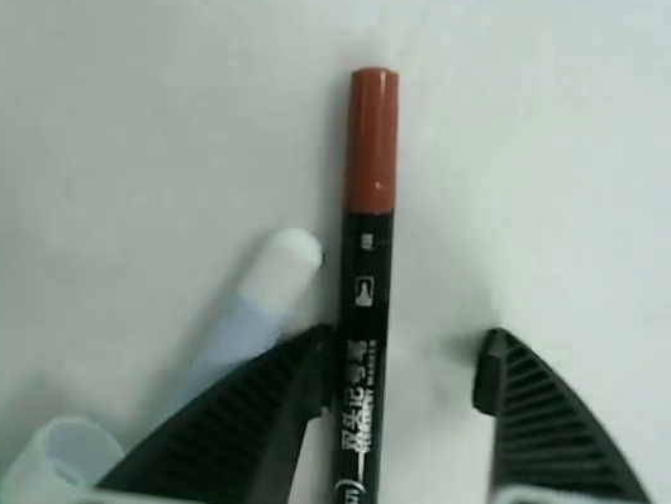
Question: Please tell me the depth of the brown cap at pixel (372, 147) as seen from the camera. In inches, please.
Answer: 4.8 in.

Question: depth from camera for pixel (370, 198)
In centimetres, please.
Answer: 12.3 cm.

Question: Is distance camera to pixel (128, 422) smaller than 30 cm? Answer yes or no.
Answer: Yes.

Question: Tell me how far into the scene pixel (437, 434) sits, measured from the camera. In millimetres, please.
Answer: 144 mm.

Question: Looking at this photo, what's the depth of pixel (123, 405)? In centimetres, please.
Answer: 13.8 cm.

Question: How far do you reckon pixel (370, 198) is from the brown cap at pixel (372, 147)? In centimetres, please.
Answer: 1.1 cm.

